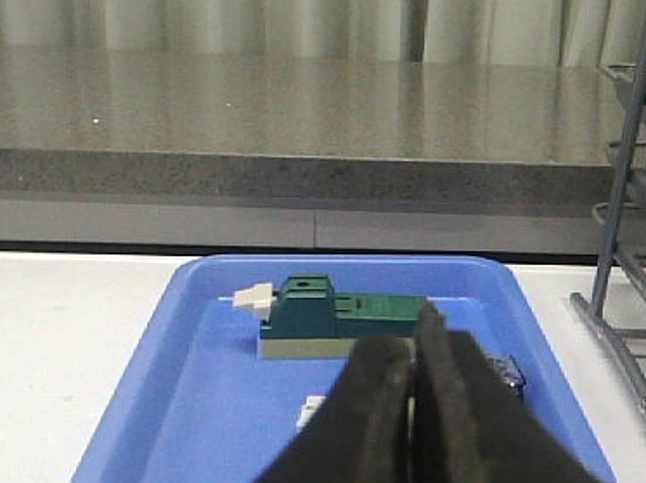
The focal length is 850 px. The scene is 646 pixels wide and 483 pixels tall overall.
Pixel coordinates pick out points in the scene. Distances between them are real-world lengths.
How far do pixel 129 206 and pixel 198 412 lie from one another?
10.66 inches

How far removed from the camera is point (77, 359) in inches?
23.07

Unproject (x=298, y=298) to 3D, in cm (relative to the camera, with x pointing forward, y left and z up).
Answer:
(56.5, 1.5, -3.7)

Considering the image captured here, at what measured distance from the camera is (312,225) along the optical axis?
2.425 ft

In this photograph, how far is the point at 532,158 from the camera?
2.341 feet

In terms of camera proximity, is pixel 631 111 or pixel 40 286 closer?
pixel 631 111

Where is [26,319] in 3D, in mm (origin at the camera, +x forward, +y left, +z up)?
(642, 209, -55)

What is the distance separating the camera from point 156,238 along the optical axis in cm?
75.2

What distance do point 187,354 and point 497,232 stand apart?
29.2 cm

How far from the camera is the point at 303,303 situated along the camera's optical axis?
0.566m

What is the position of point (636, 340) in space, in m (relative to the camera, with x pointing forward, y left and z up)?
(0.587, -0.220, -0.070)

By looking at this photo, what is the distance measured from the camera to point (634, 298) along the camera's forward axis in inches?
25.85

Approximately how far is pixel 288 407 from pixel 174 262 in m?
0.253

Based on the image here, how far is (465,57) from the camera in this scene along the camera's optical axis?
1.187 metres

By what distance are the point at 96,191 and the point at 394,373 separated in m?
0.668

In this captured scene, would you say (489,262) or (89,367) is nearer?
(89,367)

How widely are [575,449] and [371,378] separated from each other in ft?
1.207

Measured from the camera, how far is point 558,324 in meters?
0.632

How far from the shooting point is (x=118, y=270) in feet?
2.370

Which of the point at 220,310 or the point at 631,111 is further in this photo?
the point at 220,310

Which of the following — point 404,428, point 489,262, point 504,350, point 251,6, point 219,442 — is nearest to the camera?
point 404,428

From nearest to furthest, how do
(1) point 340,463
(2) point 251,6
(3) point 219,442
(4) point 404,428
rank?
(1) point 340,463, (4) point 404,428, (3) point 219,442, (2) point 251,6

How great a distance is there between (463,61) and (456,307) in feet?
2.044
